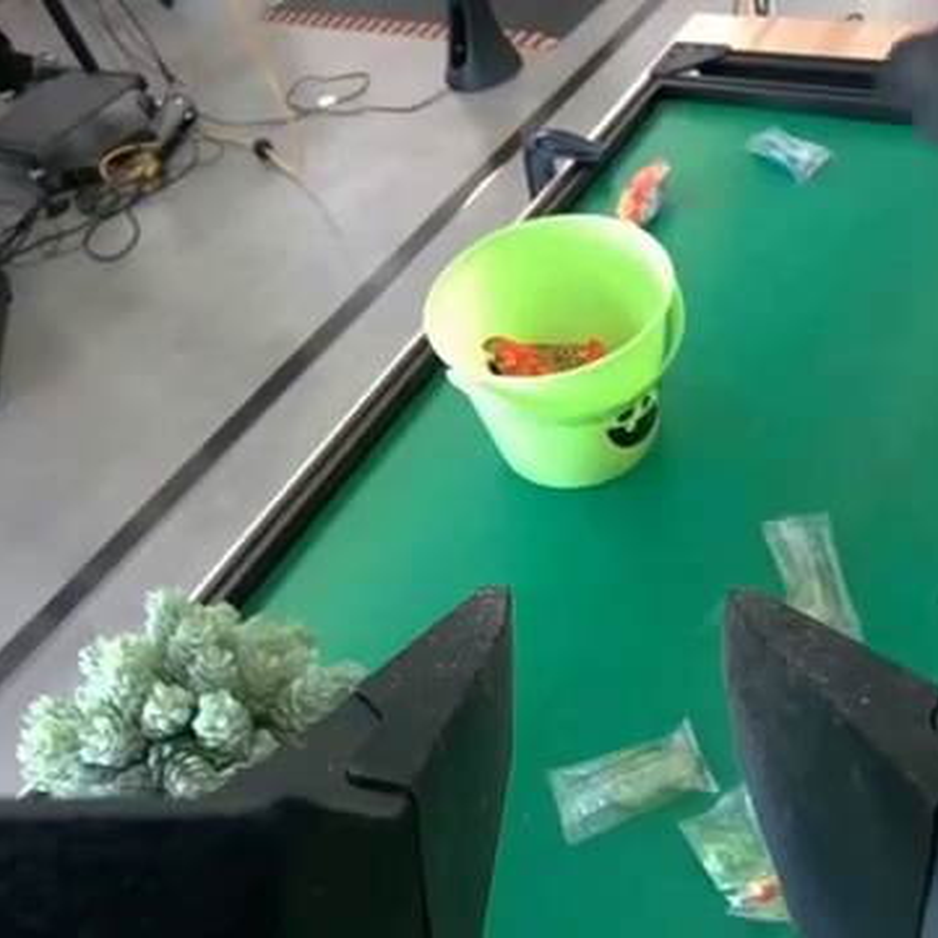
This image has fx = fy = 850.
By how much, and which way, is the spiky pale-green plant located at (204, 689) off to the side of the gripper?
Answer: Left by 6.0 in
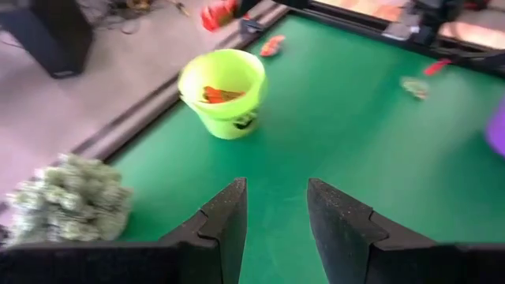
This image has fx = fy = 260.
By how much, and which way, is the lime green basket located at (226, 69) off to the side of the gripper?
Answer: Left by 2.7 in
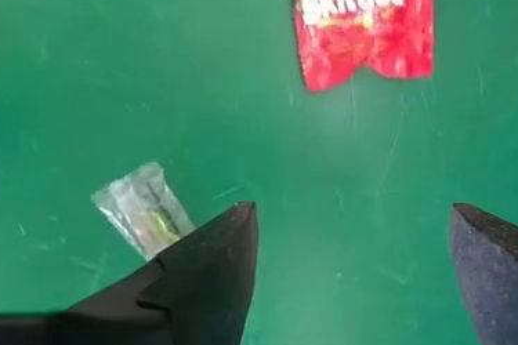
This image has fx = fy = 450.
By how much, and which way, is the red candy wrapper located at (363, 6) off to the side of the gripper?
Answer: Right by 0.6 in
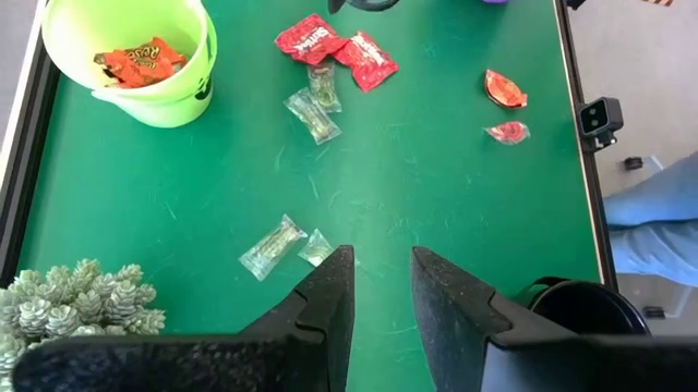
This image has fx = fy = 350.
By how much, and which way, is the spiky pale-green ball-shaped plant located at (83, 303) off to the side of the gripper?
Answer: Left by 8.8 in
